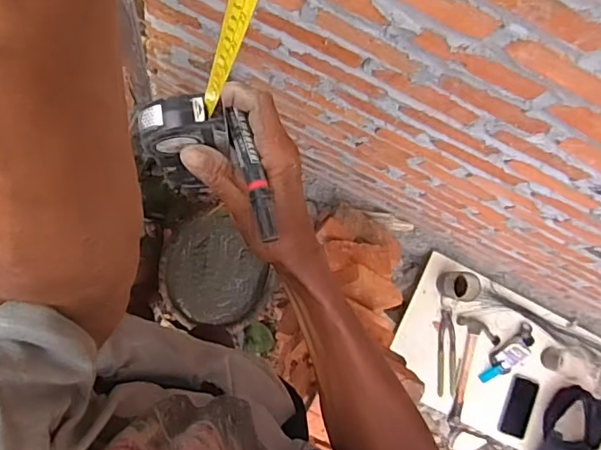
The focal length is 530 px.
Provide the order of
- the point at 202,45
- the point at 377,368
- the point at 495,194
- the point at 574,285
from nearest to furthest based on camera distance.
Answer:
the point at 377,368 < the point at 202,45 < the point at 495,194 < the point at 574,285

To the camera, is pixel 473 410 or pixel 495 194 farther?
pixel 473 410

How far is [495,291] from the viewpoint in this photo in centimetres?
142.3

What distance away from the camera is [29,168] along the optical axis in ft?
0.465

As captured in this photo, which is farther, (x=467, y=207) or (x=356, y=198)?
(x=356, y=198)

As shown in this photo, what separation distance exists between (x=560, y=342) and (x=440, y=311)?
1.062 feet

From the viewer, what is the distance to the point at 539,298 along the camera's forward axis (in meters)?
1.474

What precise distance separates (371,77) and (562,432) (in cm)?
115.6

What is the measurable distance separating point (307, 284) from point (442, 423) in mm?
1231

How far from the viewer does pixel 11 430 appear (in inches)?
7.39

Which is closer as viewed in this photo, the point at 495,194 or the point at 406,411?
the point at 406,411

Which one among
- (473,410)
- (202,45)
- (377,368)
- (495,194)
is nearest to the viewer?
(377,368)

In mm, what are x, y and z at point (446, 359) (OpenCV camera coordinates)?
(366, 341, 1401)

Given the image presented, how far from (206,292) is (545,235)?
70.4cm

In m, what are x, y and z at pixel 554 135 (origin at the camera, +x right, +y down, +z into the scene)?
(0.312, -0.112, 0.696)

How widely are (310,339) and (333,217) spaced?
889 mm

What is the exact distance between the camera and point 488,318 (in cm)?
141.8

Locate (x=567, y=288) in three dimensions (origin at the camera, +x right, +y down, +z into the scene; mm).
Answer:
(648, 156, 1380)

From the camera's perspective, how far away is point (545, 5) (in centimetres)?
48.8

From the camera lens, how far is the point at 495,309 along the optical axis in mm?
1423

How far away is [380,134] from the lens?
91.9 cm

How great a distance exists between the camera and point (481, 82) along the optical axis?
641 mm

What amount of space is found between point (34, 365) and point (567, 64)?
21.50 inches
